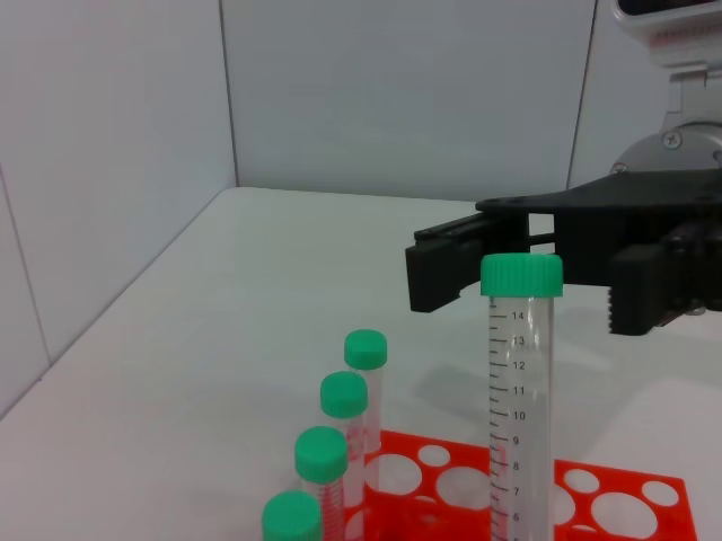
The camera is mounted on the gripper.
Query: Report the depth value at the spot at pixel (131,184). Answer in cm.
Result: Estimated at 59.2 centimeters.
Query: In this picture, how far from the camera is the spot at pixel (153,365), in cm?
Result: 50.4 centimeters.
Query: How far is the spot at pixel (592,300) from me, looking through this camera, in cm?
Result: 59.3 centimeters, roughly.
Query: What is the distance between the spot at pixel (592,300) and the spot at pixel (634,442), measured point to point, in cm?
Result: It's about 17.7 centimeters.
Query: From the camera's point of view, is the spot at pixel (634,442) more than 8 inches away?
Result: Yes
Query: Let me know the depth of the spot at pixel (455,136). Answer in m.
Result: 0.755 meters from the camera.
